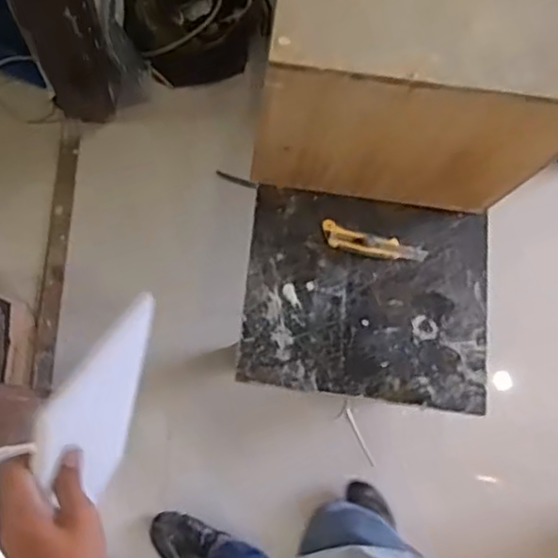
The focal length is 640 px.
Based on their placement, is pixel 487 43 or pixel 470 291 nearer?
pixel 487 43

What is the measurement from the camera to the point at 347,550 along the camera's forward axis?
632 millimetres

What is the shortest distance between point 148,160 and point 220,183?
0.197m

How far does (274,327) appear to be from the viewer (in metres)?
1.070

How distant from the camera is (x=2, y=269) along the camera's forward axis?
1.945 meters

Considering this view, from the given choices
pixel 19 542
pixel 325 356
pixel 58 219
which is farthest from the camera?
pixel 58 219

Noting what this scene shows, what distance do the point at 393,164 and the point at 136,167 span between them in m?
0.812

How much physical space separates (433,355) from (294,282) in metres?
0.248

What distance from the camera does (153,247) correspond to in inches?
62.47

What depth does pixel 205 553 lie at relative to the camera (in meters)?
1.364

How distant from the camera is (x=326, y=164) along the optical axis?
1006 millimetres

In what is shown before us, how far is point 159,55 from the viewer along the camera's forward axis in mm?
1576

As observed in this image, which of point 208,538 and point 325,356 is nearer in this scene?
point 325,356

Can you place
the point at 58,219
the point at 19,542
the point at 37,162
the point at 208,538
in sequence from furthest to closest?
the point at 37,162 → the point at 58,219 → the point at 208,538 → the point at 19,542

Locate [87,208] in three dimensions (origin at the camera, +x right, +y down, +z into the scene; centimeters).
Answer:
(-48.7, -17.9, 155.3)

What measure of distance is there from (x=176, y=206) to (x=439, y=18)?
37.97 inches

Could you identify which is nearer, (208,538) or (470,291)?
(470,291)

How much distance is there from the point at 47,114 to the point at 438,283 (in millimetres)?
1115

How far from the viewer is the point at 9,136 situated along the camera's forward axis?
189.7 cm

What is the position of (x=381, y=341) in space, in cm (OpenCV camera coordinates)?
(16.0, 9.8, 108.3)

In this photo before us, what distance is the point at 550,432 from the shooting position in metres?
1.716

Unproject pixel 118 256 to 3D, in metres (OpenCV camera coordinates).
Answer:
(-0.407, -0.058, 1.561)

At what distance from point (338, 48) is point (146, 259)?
3.159 ft
